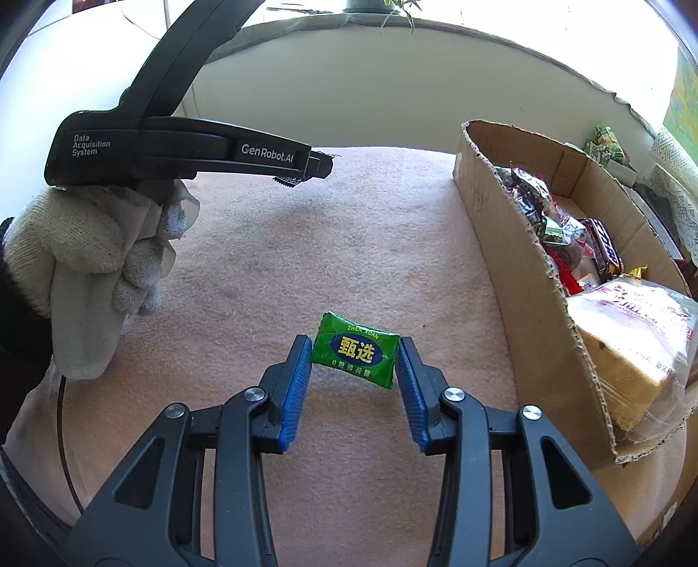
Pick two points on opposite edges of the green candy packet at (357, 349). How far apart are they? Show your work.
True span ≈ 2.2 cm
Edges: (349, 374), (365, 326)
Span in the image = √((365 − 349)² + (374 − 326)²) = 51 px
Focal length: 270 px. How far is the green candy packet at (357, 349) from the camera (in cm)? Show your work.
Distance from the camera = focal length × true span ÷ span in the image = 270 × 2.2 ÷ 51 = 11.6 cm
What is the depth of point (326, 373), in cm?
12.8
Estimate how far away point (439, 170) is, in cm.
24.5
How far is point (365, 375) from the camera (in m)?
0.11
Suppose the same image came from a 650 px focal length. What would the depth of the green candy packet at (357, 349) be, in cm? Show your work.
Distance from the camera = focal length × true span ÷ span in the image = 650 × 2.2 ÷ 51 = 28.0 cm
